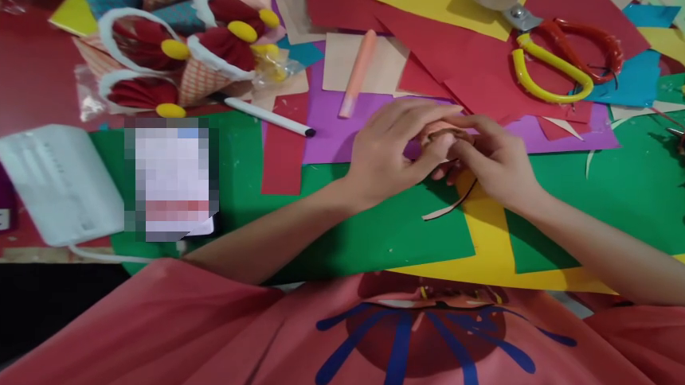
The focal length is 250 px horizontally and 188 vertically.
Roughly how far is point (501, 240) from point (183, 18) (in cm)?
41.4

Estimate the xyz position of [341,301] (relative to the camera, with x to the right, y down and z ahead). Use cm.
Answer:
(0.3, 14.0, 26.9)

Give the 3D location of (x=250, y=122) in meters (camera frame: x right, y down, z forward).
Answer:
(-0.093, -0.102, 0.314)

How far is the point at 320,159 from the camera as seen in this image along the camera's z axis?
29.3 centimetres

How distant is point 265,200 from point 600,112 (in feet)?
1.27

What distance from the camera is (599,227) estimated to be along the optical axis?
0.17 m

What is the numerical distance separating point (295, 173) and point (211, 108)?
127mm

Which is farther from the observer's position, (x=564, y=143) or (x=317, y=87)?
(x=317, y=87)

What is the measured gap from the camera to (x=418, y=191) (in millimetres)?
264

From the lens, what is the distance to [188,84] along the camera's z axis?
11.31 inches

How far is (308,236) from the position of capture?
26.1cm

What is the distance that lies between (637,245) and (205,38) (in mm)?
450

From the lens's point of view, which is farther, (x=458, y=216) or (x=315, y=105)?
(x=315, y=105)

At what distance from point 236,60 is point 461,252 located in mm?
332

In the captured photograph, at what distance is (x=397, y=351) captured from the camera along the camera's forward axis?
0.604ft

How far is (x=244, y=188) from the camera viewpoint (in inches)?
12.75

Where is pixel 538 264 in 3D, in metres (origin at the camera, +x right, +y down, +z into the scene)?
(0.211, 0.107, 0.233)

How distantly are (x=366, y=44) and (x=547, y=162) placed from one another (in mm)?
252

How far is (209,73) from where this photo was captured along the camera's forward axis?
270 mm

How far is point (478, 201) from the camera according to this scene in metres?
0.24
